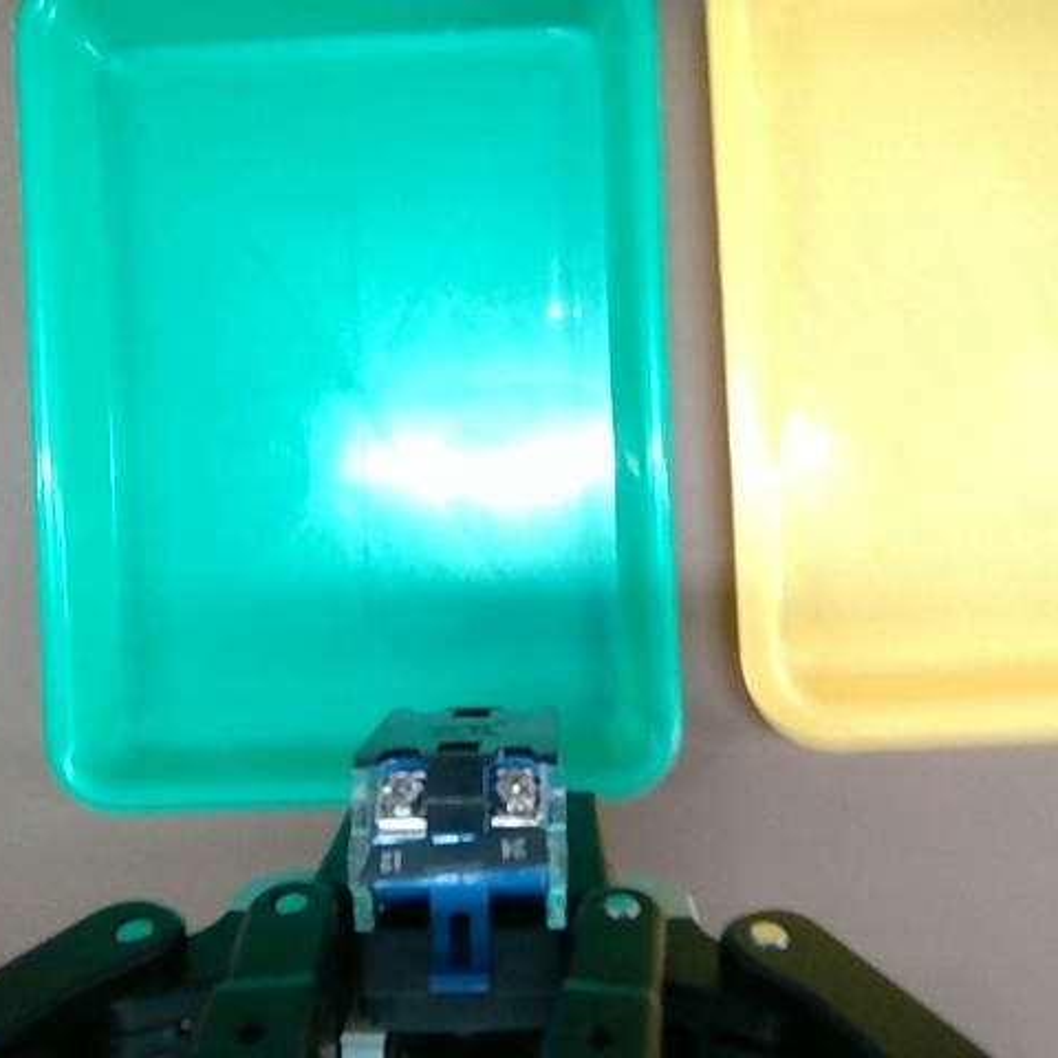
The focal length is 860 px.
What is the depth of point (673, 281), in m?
0.355
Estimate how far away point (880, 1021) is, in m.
0.093
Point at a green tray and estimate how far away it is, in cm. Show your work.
Location: (344, 265)
Edge pixels: (37, 408), (667, 385)
Apparent span = √((667 − 37)² + (408 − 385)²) = 630 px
Real span ≈ 24.9 cm
Depth = focal length × real span ÷ apparent span = 860 × 24.9 ÷ 630 = 34.0 cm
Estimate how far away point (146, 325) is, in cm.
35.9
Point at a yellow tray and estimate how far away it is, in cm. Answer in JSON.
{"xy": [981, 192], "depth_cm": 35.4}
